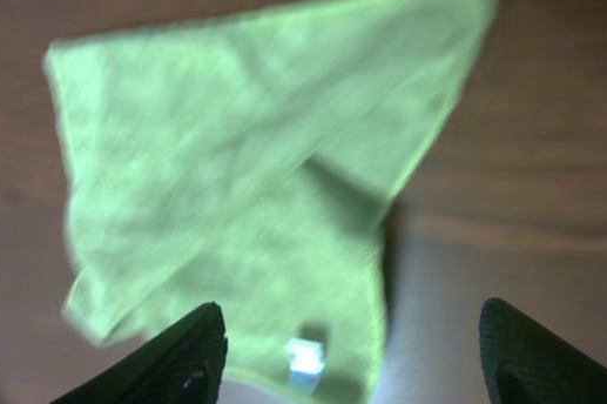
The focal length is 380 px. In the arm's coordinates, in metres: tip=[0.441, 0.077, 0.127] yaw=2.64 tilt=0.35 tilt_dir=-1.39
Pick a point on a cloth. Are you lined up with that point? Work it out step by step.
Cloth: pixel (250, 121)
Going straight down, the gripper lands at: (397, 215)
Gap right in the image ≈ -0.092 m
Gap up in the image ≈ 0.054 m
Image right, in the arm's axes = (cos(yaw), sin(yaw)) = (cos(2.64), sin(2.64)) = (-0.877, 0.481)
Image up, in the arm's axes = (-sin(yaw), cos(yaw)) = (-0.481, -0.877)
Move = gap right × image right + gap up × image up = -0.092 × (-0.877, 0.481) + 0.054 × (-0.481, -0.877) = (0.055, -0.092) m
New position = tip + move = (0.441, 0.077) + (0.055, -0.092) = (0.496, -0.015) m
Distance to move = √(0.055² + (-0.092)²) = 0.107 m
Lined up (within 0.02 m)? 0.107 ≥ 0.02, so no
